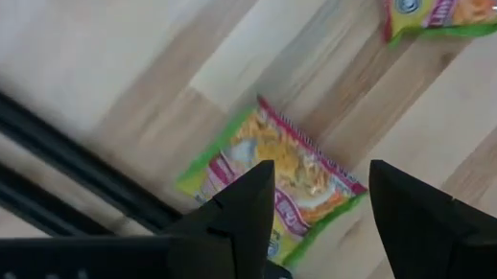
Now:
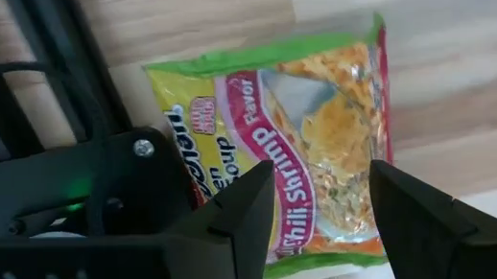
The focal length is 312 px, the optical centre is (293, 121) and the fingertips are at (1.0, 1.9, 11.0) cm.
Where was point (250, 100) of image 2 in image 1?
[225, 169]
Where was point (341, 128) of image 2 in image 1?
[270, 154]
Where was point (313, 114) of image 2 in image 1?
[253, 155]
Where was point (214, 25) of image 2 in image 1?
[189, 142]
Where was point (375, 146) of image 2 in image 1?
[294, 149]
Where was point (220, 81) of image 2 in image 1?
[207, 168]
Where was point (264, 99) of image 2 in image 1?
[230, 164]
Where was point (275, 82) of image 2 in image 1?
[230, 153]
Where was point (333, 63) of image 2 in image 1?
[247, 128]
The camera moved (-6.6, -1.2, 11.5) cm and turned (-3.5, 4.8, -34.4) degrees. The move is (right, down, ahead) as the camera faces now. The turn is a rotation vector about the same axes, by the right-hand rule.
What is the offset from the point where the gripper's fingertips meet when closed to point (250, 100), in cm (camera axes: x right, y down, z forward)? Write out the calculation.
In image 1: (225, 169)
Lens distortion: small
Without the rotation = (225, 169) rotated by (3.5, -4.8, 34.4) degrees = (189, 96)
Shift in x = 189 − 250 = -61 px
Pixels from centre = 189 − 293 = -104 px
Depth = (focal length × move right − pixels from centre × move ahead) / shift = (312 × (-6.6) − (-104) × 11.5) / (-61) = (-2059.2 − (-1196)) / (-61) = -863.2 / (-61) = 14.2 cm
Right of the camera = (x − centre x) × depth / focal length = (250 − 293) × 14.2 / 312 = -2.0 cm
Down from the camera = (y − centre y) × depth / focal length = (100 − 121) × 14.2 / 312 = -1.0 cm
Offset = (right, down, depth) − fingertips = (-2.0, -1.0, 14.2) − (1.0, 1.9, 11.0) = (-3.0, -2.9, 3.2) cm
Between the fingers? no
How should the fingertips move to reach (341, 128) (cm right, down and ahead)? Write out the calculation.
In image 1: (270, 154)
Lens distortion: small
Without the rotation = (270, 154) rotated by (3.5, -4.8, 34.4) degrees = (236, 110)
Shift in x = 236 − 341 = -105 px
Pixels from centre = 236 − 293 = -57 px
Depth = (focal length × move right − pixels from centre × move ahead) / shift = (312 × (-6.6) − (-57) × 11.5) / (-105) = (-2059.2 − (-655.5)) / (-105) = -1403.7 / (-105) = 13.4 cm
Right of the camera = (x − centre x) × depth / focal length = (341 − 293) × 13.4 / 312 = 2.1 cm
Down from the camera = (y − centre y) × depth / focal length = (128 − 121) × 13.4 / 312 = 0.3 cm
Offset = (right, down, depth) − fingertips = (2.1, 0.3, 13.4) − (1.0, 1.9, 11.0) = (1.1, -1.6, 2.4) cm
Between the fingers? no
